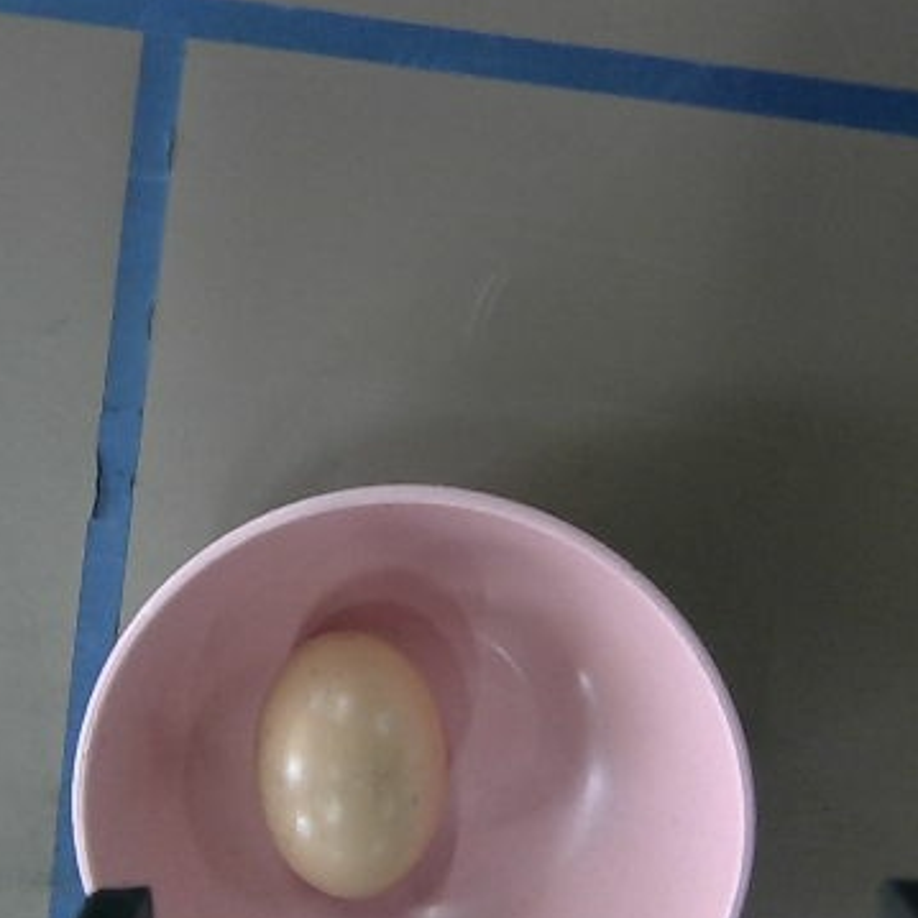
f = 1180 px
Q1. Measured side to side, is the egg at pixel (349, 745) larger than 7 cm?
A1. no

